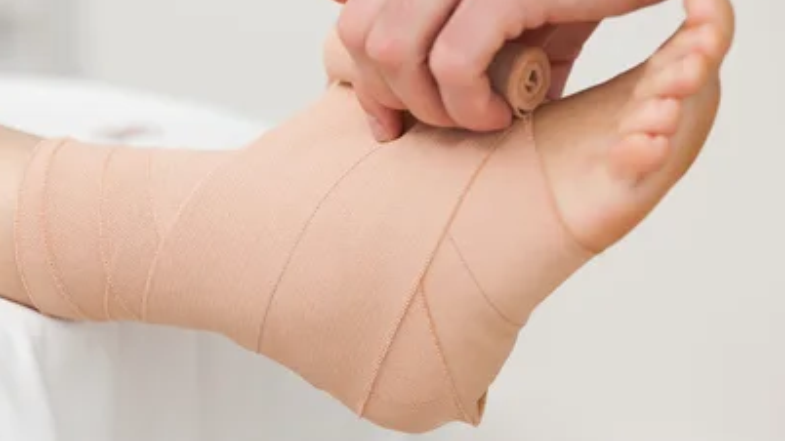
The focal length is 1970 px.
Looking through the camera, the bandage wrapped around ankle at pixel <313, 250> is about 74.7 cm away.
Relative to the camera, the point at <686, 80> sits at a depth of 66.0 cm.
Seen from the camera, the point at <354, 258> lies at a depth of 74.1 cm.
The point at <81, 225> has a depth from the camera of 76.4 cm.
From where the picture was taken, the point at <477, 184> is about 71.7 cm away.
